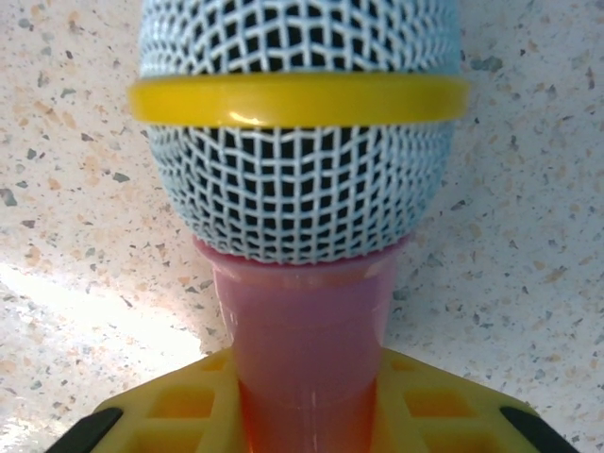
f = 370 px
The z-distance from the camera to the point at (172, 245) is ninety-five millimetres.
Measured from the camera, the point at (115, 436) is fifty-six millimetres away.
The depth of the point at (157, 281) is ninety-seven millimetres.
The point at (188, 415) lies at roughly seventy-two millimetres from the camera.
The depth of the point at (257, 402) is seventy-two millimetres.
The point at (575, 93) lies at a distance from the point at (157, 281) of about one hundred fifteen millimetres.
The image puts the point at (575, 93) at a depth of eighty-nine millimetres.
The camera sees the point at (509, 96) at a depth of eighty-nine millimetres.
